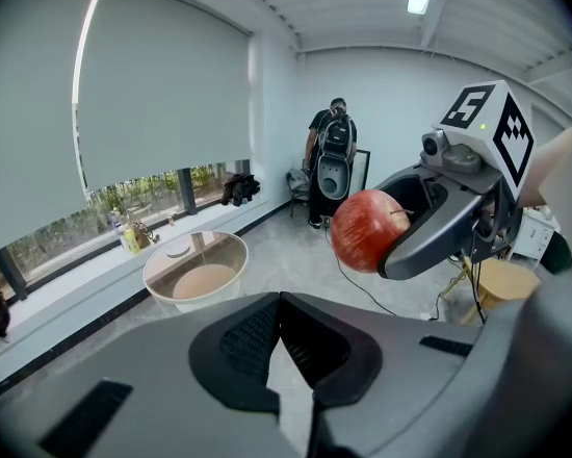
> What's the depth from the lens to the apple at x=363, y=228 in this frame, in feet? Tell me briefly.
The depth is 0.4 feet.
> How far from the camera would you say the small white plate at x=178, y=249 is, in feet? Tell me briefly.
It's 3.0 feet away.
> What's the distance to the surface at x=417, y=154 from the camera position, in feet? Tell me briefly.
I'd estimate 6.6 feet.
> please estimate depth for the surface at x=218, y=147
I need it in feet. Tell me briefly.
Roughly 5.2 feet.
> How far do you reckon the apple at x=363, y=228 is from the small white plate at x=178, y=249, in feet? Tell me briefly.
It's about 3.7 feet.
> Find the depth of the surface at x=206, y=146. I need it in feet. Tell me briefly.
Roughly 4.7 feet.
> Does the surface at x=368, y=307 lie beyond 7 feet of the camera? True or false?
False.
